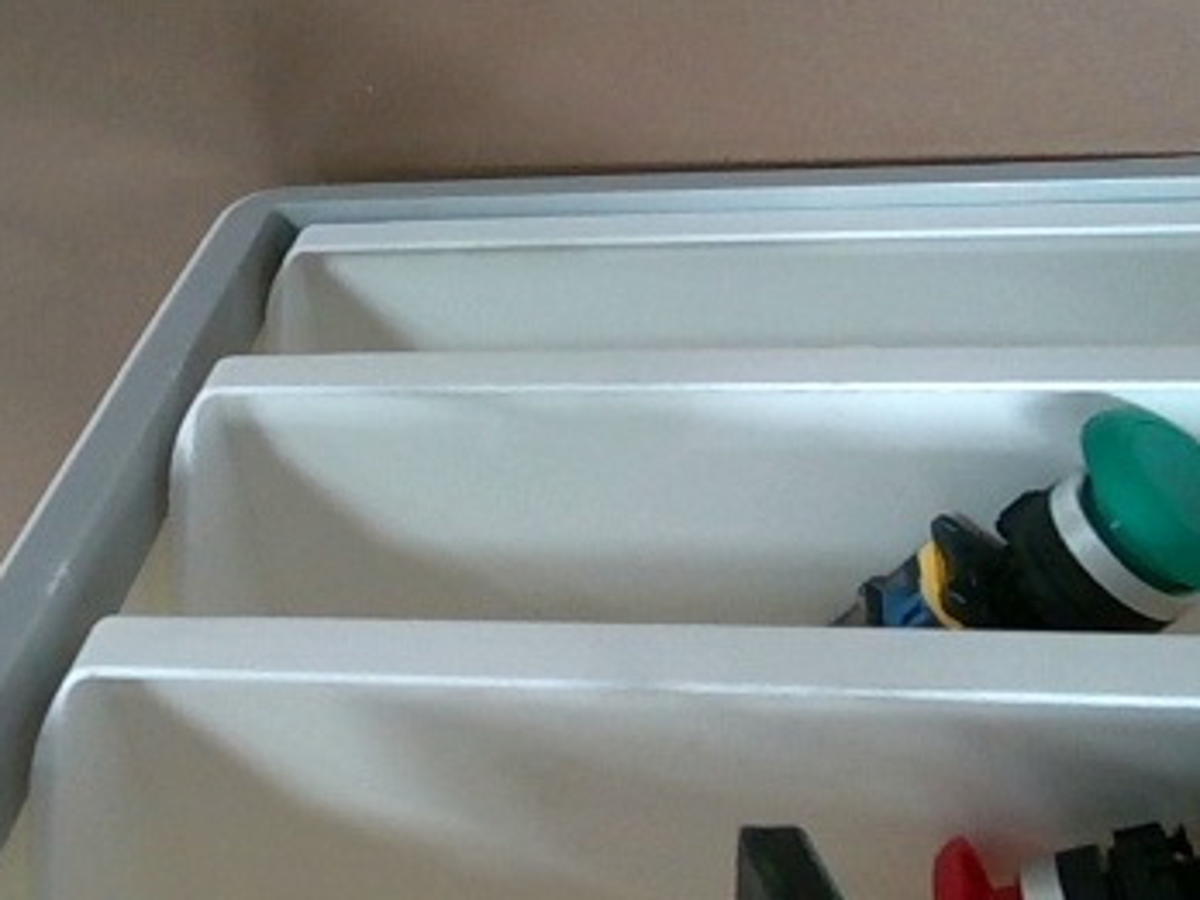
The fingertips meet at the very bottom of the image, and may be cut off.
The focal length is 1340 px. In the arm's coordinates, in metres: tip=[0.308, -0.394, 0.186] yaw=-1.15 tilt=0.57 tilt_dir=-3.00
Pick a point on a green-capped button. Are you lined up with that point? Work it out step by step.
Green-capped button: pixel (1139, 515)
Going straight down, the gripper lands at: (484, 372)
Error right in the picture ≈ 0.110 m
Error up in the picture ≈ -0.001 m
Picture right, in the arm's axes = (cos(yaw), sin(yaw)) = (cos(-1.15), sin(-1.15)) = (0.408, -0.913)
Picture up, in the arm's axes = (-sin(yaw), cos(yaw)) = (0.913, 0.408)
Move = error right × picture right + error up × picture up = 0.110 × (0.408, -0.913) + (-0.001) × (0.913, 0.408) = (0.044, -0.101) m
Target = tip + move = (0.308, -0.394) + (0.044, -0.101) = (0.352, -0.495) m
Length of the move = √(0.044² + (-0.101)²) = 0.110 m
Lined up (within 0.02 m)? 0.110 ≥ 0.02, so no
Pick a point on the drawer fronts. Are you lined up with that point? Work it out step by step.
Drawer fronts: pixel (784, 725)
Going straight down, the gripper lands at: (484, 372)
Error right in the picture ≈ 0.053 m
Error up in the picture ≈ -0.005 m
Picture right, in the arm's axes = (cos(yaw), sin(yaw)) = (cos(-1.15), sin(-1.15)) = (0.408, -0.913)
Picture up, in the arm's axes = (-sin(yaw), cos(yaw)) = (0.913, 0.408)
Move = error right × picture right + error up × picture up = 0.053 × (0.408, -0.913) + (-0.005) × (0.913, 0.408) = (0.017, -0.050) m
Target = tip + move = (0.308, -0.394) + (0.017, -0.050) = (0.325, -0.444) m
Length of the move = √(0.017² + (-0.050)²) = 0.053 m
Lined up (within 0.02 m)? 0.053 ≥ 0.02, so no
